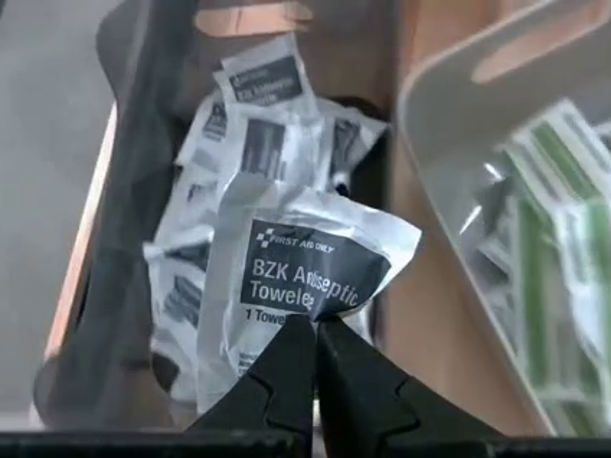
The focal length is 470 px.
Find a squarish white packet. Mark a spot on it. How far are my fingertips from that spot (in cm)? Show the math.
Where the fingertips would meet: at (322, 347), depth ~ 11.0 cm
Squarish white packet: at (261, 78), depth ~ 22.9 cm
Forward = object depth - fingertip depth = 22.9 - 11.0 = 11.9 cm
Right of the fingertips ~ -1.9 cm
Down from the fingertips ~ -11.1 cm
Total distance = sqrt(forward**2 + right**2 + down**2) = sqrt(11.9**2 + (-1.9)**2 + (-11.1)**2) = 16.4 cm
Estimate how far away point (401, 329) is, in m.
0.225
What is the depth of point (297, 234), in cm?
10.6
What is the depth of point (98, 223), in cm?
23.6
